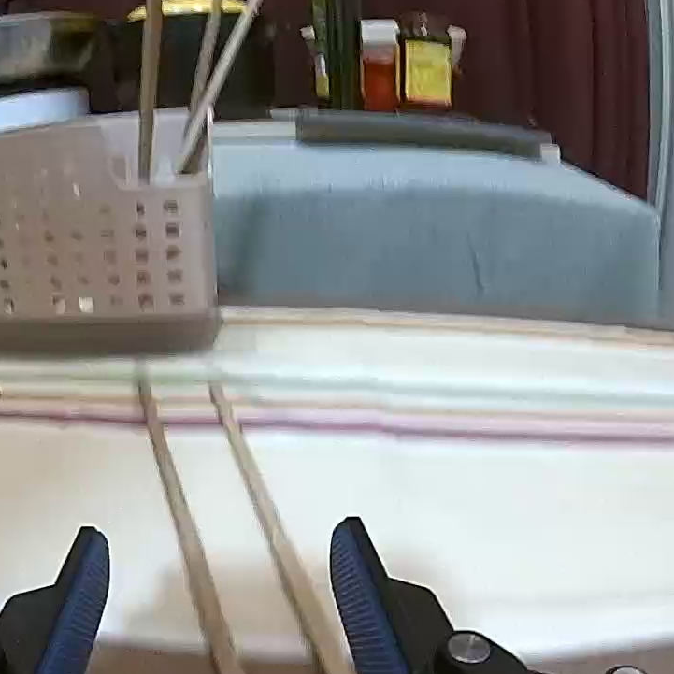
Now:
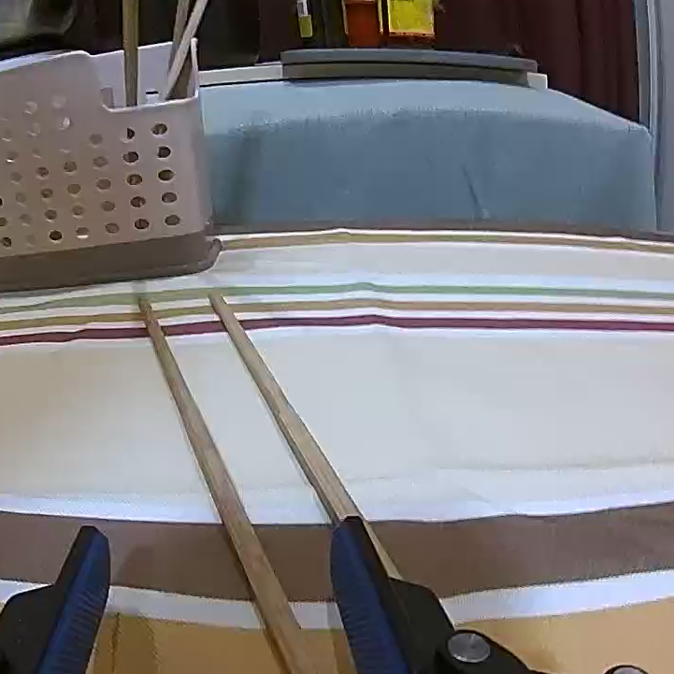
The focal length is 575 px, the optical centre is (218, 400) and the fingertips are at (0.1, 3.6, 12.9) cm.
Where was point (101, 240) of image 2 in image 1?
[104, 313]
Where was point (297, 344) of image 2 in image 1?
[294, 454]
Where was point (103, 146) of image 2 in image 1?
[111, 218]
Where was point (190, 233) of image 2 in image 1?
[193, 313]
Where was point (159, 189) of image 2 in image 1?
[165, 267]
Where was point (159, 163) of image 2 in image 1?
[167, 240]
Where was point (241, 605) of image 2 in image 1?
out of view
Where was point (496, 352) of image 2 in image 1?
[491, 469]
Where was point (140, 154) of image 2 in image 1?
[148, 230]
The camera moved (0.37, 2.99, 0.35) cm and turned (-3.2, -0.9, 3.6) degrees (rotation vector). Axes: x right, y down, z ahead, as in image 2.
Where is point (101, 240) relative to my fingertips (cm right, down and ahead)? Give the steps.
In image 1: (104, 313)
Lens distortion: too large to triangulate
Estimated depth ≈ 33.8 cm
Right of the camera ≈ -7.2 cm
Down from the camera ≈ -9.8 cm
Offset = (right, down, depth) - fingertips = (-7.2, -9.8, 33.8) - (0.1, 3.6, 12.9) = (-7.3, -13.4, 20.9) cm
Between the fingers? no
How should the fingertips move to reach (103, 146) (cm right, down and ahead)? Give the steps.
In image 1: (111, 218)
Lens distortion: too large to triangulate
Estimated depth ≈ 30.6 cm
Right of the camera ≈ -6.7 cm
Down from the camera ≈ -14.8 cm
Offset = (right, down, depth) - fingertips = (-6.7, -14.8, 30.6) - (0.1, 3.6, 12.9) = (-6.8, -18.4, 17.7) cm
Between the fingers? no
